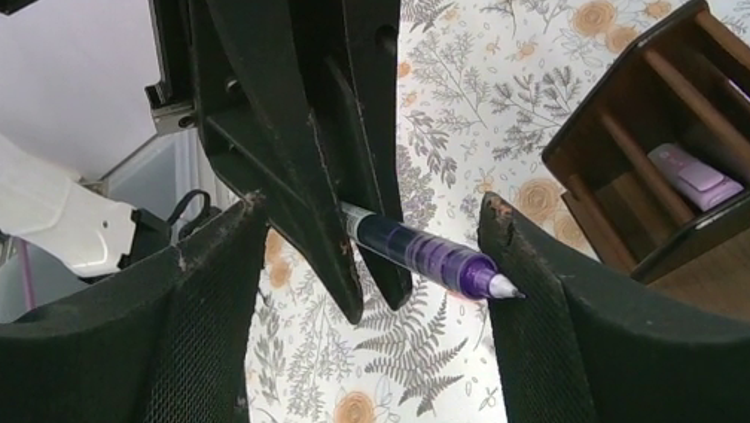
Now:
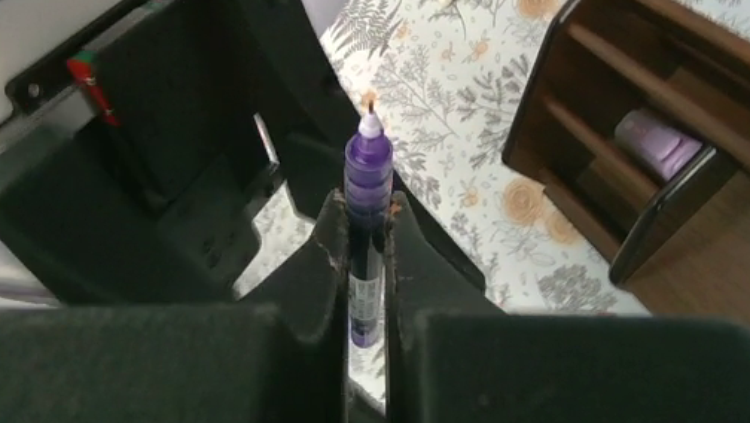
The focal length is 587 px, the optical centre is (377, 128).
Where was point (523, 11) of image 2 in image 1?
[577, 26]
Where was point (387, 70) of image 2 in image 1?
[427, 47]
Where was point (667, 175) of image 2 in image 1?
[704, 205]
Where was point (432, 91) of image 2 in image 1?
[469, 78]
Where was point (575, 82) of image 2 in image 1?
[631, 103]
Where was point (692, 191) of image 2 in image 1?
[725, 225]
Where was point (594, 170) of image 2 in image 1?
[615, 188]
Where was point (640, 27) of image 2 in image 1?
[703, 69]
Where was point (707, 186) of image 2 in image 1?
[738, 224]
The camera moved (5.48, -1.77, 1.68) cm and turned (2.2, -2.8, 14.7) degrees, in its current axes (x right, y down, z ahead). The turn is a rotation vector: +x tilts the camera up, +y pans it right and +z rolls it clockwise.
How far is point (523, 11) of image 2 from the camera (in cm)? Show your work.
In image 1: (577, 26)
Lens distortion: small
Without the rotation = (577, 26) rotated by (-2.2, 2.8, -14.7) degrees = (577, -4)
Shift in x = 577 - 523 = 54 px
Pixels from centre = 577 - 377 = 200 px
Depth = (focal length * move right - pixels from centre * move ahead) / shift = (587 * 5.48 - 200 * 1.68) / 54 = (3216.76 - 336) / 54 = 2880.76 / 54 = 53.3 cm
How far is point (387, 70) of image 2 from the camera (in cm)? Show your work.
In image 1: (427, 47)
Lens distortion: small
Without the rotation = (427, 47) rotated by (-2.2, 2.8, -14.7) degrees = (436, 56)
Shift in x = 436 - 387 = 49 px
Pixels from centre = 436 - 377 = 59 px
Depth = (focal length * move right - pixels from centre * move ahead) / shift = (587 * 5.48 - 59 * 1.68) / 49 = (3216.76 - 99.12) / 49 = 3117.64 / 49 = 63.6 cm
